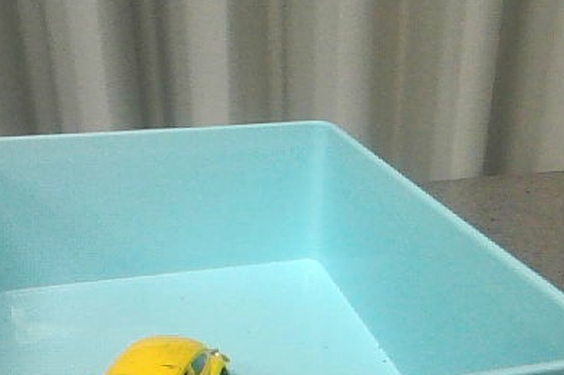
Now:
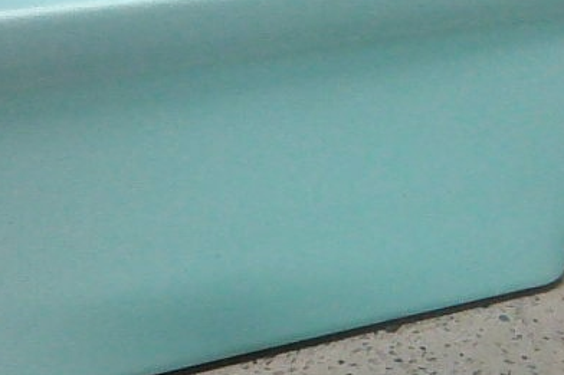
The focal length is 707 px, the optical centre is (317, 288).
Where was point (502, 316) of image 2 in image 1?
out of view
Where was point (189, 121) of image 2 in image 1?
out of view
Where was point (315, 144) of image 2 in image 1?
out of view
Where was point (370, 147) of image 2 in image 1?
out of view
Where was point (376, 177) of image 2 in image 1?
out of view
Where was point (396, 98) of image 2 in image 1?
out of view
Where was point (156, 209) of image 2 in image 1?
out of view
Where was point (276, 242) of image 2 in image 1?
out of view
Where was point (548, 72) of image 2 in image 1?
out of view
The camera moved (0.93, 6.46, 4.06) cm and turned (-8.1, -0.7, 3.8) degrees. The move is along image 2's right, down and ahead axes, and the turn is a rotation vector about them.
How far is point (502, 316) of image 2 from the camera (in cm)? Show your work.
Same point in image 1: out of view, so can't triangulate
Estimated depth ≈ 21.8 cm
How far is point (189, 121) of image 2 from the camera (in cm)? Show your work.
Same point in image 1: out of view, so can't triangulate
Estimated depth ≈ 15.4 cm
